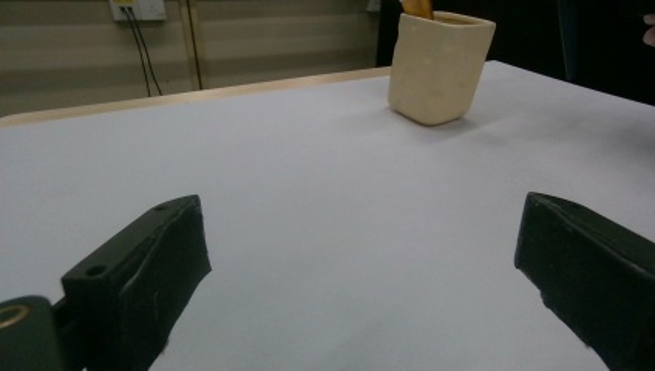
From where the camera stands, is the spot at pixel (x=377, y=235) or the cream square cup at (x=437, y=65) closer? Pretty sure it's the spot at pixel (x=377, y=235).
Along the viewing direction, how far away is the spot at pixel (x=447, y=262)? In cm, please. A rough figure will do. I'd estimate 22 centimeters.
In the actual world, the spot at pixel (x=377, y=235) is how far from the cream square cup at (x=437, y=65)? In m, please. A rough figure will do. They're about 0.21 meters apart.
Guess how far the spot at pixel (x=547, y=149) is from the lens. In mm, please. Around 359 millimeters.
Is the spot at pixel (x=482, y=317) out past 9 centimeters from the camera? Yes.
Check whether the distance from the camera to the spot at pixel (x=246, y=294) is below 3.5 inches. No.
